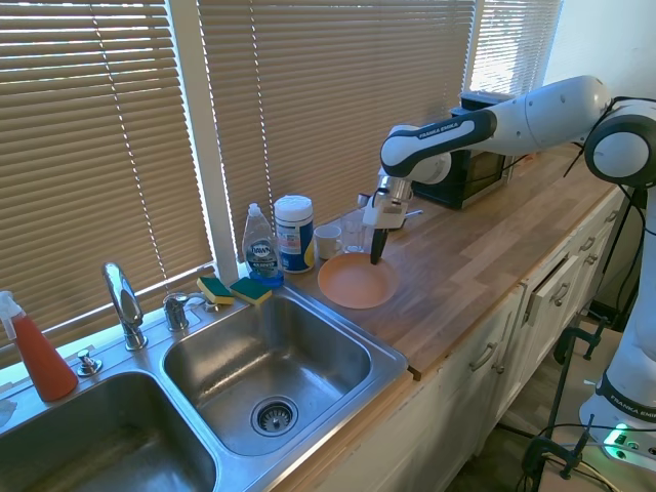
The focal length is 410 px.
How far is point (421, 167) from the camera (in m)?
0.88
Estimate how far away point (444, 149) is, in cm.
80.3
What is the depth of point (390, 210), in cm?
102.3
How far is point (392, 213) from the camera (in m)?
1.03
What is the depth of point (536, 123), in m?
0.72
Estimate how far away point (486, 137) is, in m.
0.76
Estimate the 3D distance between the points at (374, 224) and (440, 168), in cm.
19.2
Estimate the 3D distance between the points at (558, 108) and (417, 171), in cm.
28.3
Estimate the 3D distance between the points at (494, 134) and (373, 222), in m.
0.32
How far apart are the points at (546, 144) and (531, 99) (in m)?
0.08
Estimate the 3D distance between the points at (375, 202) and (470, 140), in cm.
26.1
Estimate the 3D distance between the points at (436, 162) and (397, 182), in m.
0.12
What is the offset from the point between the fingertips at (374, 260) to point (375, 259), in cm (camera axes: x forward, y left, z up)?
-1.1, -0.1, 0.3
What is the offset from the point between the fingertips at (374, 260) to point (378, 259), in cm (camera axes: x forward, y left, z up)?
-0.8, -1.0, 0.3
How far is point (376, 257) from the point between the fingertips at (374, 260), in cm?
1.6
